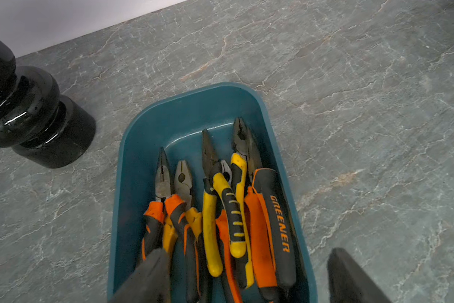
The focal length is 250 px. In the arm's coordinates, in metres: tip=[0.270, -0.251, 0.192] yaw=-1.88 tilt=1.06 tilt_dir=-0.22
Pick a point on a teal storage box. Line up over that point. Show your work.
Teal storage box: at (130, 179)
Spot straight below the gripper: (268, 282)
Gap right in the picture ≈ -0.141 m
Gap up in the picture ≈ 0.089 m
Picture right, in the arm's axes = (cos(yaw), sin(yaw)) = (cos(-1.88), sin(-1.88)) = (-0.304, -0.953)
Picture up, in the arm's axes = (-sin(yaw), cos(yaw)) = (0.953, -0.304)
Move = gap right × picture right + gap up × picture up = -0.141 × (-0.304, -0.953) + 0.089 × (0.953, -0.304) = (0.128, 0.107) m
New position = tip + move = (0.270, -0.251) + (0.128, 0.107) = (0.398, -0.144) m
Length of the move = √(0.128² + 0.107²) = 0.167 m
Lined up before moving (within 0.02 m)? 0.167 ≥ 0.02, so no
